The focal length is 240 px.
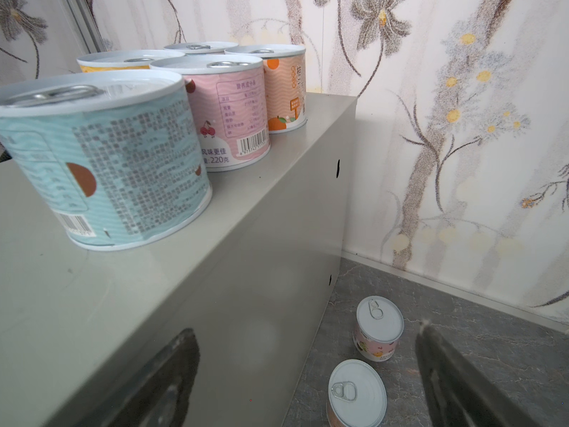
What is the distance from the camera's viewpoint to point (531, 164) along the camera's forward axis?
343 millimetres

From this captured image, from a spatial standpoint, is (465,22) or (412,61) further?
(412,61)

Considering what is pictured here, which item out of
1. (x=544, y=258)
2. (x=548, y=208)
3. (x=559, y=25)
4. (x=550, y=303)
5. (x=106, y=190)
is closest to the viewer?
(x=106, y=190)

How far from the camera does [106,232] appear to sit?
11.8 centimetres

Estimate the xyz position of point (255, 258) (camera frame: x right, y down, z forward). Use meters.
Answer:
(-0.017, 0.027, 0.161)

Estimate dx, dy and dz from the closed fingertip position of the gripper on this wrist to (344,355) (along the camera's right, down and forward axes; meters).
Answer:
(0.096, 0.177, 0.313)

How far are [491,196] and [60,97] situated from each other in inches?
21.25

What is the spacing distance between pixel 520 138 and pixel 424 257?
10.70 inches

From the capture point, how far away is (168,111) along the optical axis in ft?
0.361

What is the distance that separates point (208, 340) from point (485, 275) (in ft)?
1.854

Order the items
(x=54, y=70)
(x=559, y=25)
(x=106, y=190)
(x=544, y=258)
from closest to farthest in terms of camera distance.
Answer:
(x=106, y=190), (x=559, y=25), (x=544, y=258), (x=54, y=70)

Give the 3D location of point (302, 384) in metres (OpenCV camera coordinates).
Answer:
(0.031, 0.248, 0.383)

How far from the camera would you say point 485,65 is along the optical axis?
0.314 meters

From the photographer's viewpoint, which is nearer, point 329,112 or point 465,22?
point 329,112

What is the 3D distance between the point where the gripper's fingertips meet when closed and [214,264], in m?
0.056

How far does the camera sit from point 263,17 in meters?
0.434

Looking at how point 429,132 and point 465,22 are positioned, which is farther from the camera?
point 429,132

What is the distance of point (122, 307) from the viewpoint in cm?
10.0

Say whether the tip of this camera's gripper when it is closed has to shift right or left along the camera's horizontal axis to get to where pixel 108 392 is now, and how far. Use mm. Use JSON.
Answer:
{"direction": "left", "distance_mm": 66}

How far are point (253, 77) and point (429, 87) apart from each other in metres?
0.340

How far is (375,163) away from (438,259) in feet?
0.799

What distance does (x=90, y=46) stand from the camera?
0.640m

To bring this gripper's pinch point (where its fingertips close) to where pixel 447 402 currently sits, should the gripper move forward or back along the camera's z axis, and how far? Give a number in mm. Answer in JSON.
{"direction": "back", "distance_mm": 21}

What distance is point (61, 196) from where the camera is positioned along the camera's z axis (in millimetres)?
108

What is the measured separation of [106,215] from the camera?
0.113m

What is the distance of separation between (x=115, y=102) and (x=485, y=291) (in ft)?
2.140

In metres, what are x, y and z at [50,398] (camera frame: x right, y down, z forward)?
(-0.068, 0.050, 0.079)
